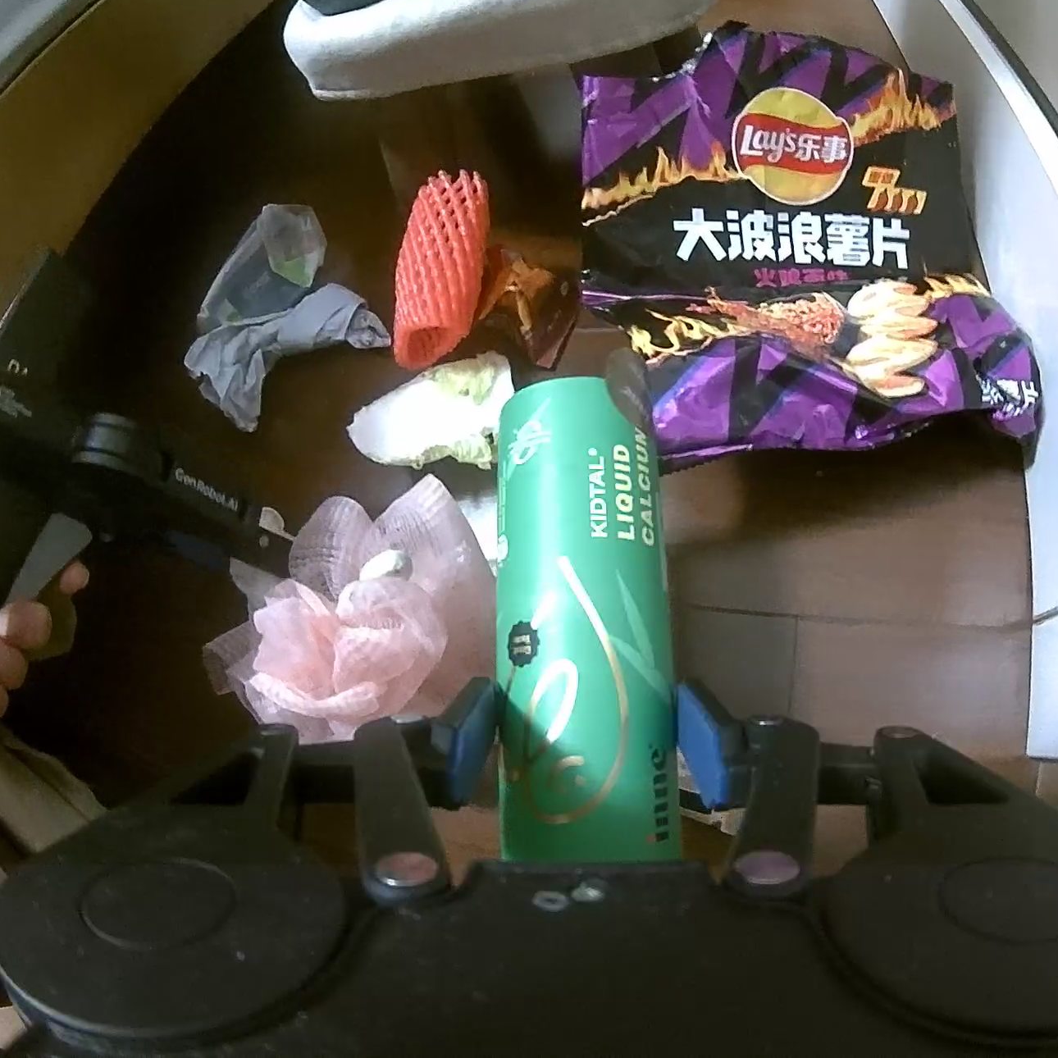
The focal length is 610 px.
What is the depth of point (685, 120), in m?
0.231
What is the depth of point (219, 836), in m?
0.055
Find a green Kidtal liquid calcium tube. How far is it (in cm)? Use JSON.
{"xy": [582, 614], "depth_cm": 12.9}
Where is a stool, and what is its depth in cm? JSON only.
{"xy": [471, 33], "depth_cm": 19.1}
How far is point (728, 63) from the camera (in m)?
0.214
